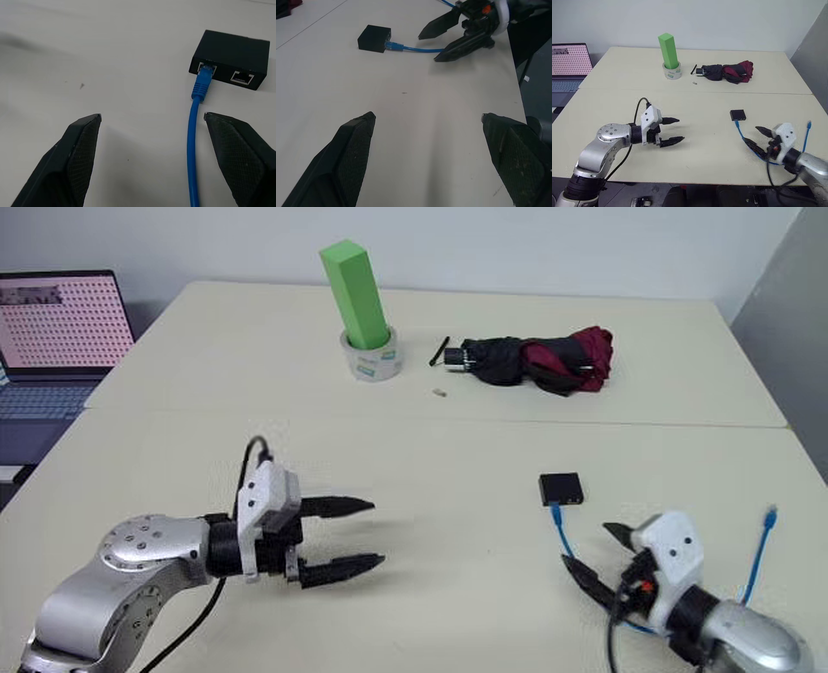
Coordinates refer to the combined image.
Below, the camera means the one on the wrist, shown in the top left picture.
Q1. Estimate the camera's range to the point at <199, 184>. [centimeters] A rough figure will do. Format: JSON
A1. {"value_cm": 10}

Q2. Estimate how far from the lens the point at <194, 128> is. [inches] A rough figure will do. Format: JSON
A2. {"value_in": 5}

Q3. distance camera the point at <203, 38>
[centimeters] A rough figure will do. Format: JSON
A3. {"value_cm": 16}

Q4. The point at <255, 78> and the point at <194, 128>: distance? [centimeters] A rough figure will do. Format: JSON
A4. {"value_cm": 7}

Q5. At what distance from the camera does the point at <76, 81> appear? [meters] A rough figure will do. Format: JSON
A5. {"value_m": 0.17}

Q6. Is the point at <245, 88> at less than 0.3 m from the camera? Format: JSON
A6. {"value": true}

